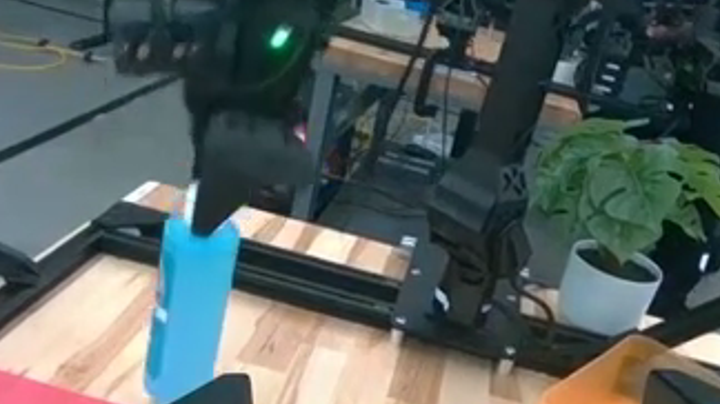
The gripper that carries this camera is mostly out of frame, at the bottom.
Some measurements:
**Question:** How far are the tips of the gripper jaws from the light blue paint bottle near [196, 256] in cm?
**Answer:** Measured from the fingertips, the light blue paint bottle near [196, 256] is 39.8 centimetres away.

